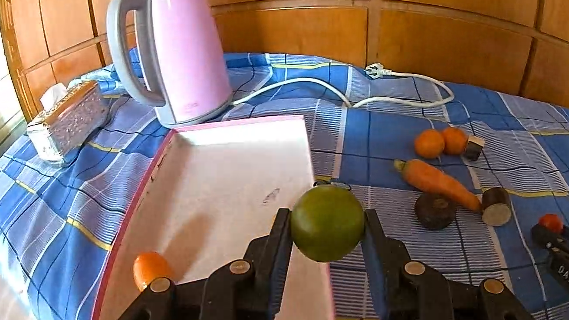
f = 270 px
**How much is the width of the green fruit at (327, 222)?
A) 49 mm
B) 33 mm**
B

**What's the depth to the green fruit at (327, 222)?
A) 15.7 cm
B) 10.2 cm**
B

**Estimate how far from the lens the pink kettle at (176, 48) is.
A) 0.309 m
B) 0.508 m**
A

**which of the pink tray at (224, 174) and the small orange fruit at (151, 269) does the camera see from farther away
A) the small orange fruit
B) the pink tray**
B

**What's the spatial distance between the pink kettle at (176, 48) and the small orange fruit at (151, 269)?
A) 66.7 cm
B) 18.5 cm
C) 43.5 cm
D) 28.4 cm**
D

